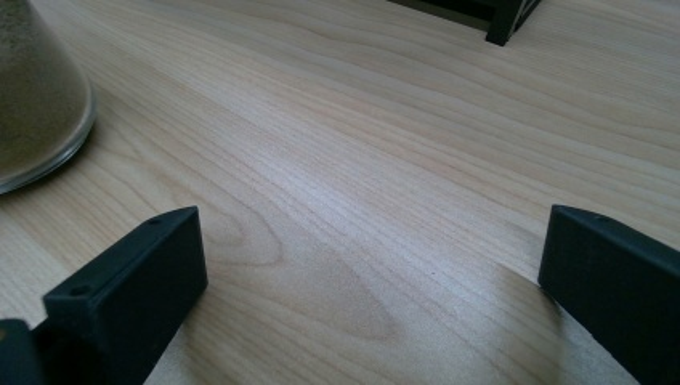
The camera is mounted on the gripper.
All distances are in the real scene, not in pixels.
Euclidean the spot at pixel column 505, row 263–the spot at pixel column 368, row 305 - 5.7 cm
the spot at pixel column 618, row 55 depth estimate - 22.6 cm
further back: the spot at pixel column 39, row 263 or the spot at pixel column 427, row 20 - the spot at pixel column 427, row 20
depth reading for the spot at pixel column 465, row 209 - 15.0 cm
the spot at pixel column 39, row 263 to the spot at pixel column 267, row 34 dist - 17.9 cm
